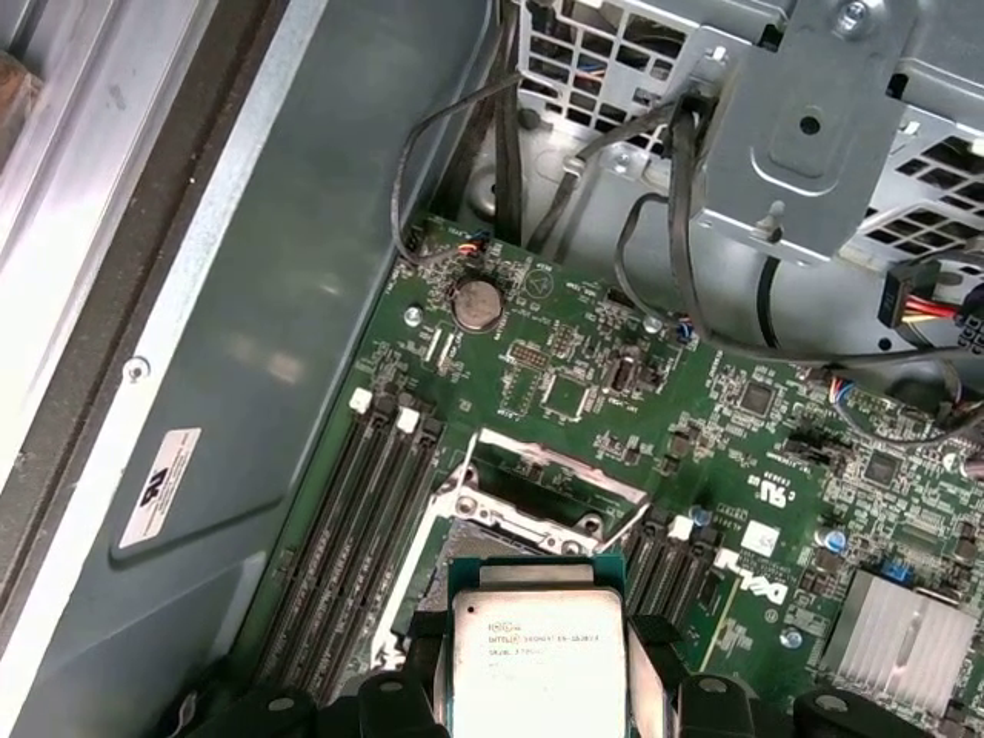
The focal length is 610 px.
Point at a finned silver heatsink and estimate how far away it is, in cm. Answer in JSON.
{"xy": [900, 644], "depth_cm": 23.7}
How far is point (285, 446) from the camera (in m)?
0.226
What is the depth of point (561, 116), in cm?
26.5
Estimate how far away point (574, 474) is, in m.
0.253
